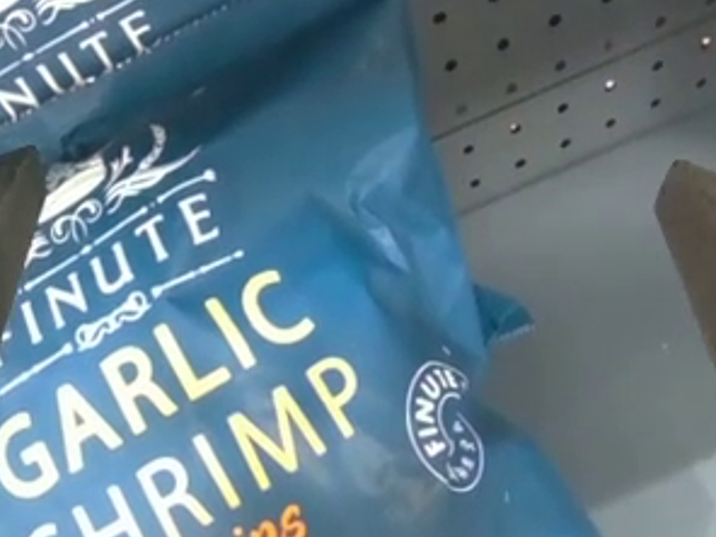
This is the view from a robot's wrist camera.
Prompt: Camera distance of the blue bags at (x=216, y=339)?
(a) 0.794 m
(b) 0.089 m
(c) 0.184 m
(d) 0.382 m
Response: c

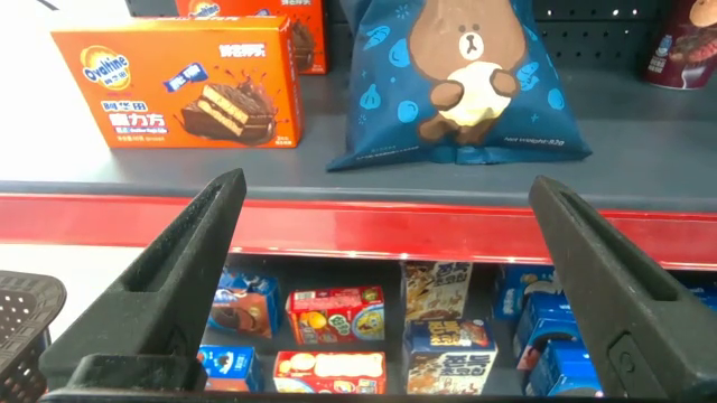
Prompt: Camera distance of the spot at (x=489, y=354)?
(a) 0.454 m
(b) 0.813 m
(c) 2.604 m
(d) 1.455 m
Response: a

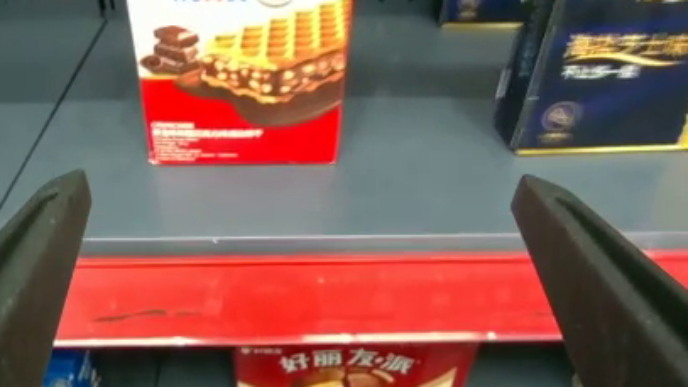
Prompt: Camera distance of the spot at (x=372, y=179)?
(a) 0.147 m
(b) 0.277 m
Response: b

